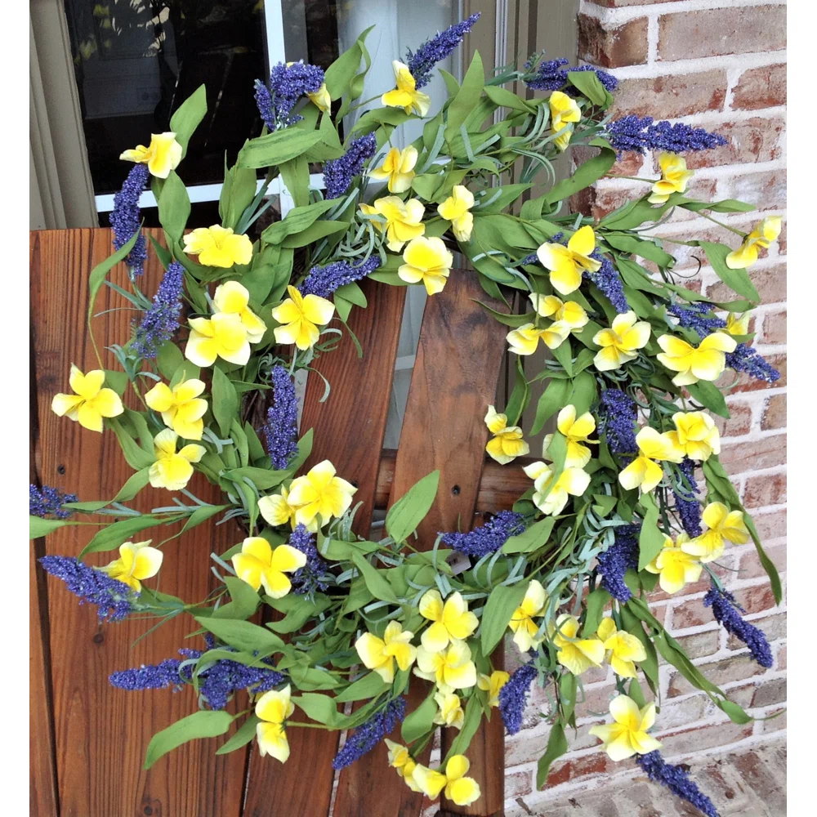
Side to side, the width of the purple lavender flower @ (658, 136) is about 2.6 centimeters.
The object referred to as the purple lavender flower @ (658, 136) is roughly 10.9 centimeters long.
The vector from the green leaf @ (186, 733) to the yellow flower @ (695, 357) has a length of 55.8 centimeters.
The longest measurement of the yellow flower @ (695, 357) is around 6.9 centimeters.
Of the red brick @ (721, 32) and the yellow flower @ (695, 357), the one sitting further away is the red brick.
